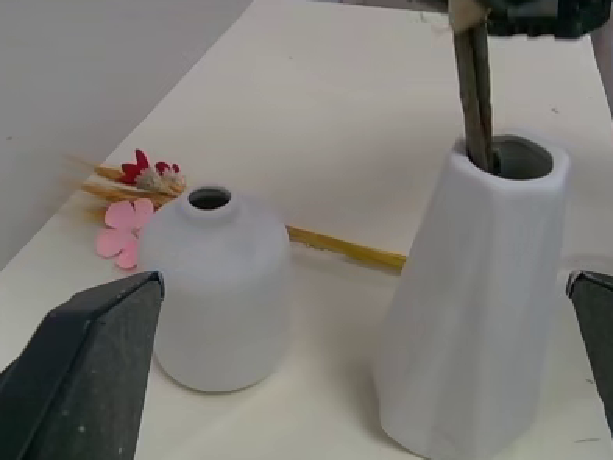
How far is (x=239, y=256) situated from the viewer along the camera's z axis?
0.776 feet

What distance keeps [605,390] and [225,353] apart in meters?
0.19

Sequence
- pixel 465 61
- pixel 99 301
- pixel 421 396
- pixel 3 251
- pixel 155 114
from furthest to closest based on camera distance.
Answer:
pixel 155 114, pixel 3 251, pixel 421 396, pixel 465 61, pixel 99 301

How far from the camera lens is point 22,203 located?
0.40m

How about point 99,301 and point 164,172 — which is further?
point 164,172

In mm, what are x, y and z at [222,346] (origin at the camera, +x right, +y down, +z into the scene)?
(-35, 49, 256)

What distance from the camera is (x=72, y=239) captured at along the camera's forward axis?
36.1 cm

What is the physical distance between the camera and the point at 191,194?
0.25m

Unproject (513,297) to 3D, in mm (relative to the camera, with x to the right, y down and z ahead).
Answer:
(68, 22, 201)

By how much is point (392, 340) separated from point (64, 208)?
0.794ft

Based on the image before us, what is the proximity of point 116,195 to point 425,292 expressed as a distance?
0.24 metres

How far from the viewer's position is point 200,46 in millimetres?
613

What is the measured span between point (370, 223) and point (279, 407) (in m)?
0.14

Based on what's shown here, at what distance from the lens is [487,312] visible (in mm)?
203

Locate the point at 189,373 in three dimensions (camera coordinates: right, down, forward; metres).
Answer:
(-0.051, 0.063, 0.266)

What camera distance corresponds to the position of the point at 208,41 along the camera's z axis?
62.0cm

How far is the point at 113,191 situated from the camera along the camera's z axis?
39.7cm

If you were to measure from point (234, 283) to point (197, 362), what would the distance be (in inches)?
1.84

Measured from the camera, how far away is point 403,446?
25.8 cm

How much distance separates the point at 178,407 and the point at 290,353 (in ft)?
0.19

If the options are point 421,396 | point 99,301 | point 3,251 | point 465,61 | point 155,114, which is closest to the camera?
point 99,301

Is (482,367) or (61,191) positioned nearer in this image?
(482,367)

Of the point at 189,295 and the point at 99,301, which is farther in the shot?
the point at 189,295
